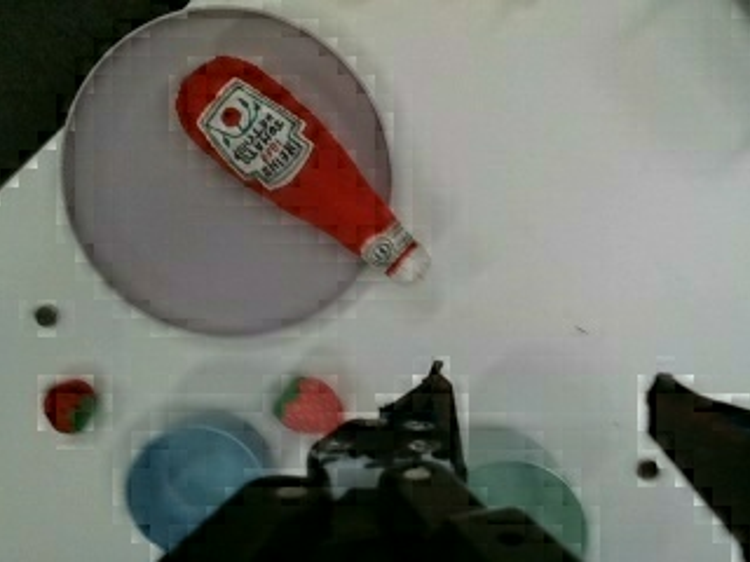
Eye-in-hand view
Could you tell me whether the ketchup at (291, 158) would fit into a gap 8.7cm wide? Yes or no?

Yes.

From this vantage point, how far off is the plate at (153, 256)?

54.4cm.

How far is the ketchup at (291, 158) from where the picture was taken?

50.7cm.

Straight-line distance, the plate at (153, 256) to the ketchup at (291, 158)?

13.4cm.

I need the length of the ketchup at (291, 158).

21.6cm.

